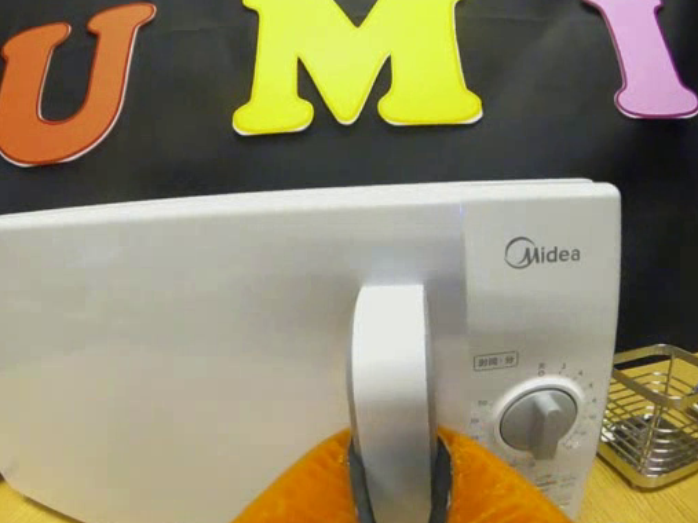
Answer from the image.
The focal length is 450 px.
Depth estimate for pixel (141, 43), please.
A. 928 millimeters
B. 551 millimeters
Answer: B
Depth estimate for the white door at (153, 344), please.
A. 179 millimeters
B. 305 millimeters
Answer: A
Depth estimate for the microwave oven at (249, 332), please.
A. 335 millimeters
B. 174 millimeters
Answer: B
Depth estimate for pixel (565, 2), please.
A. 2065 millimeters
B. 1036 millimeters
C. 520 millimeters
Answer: C
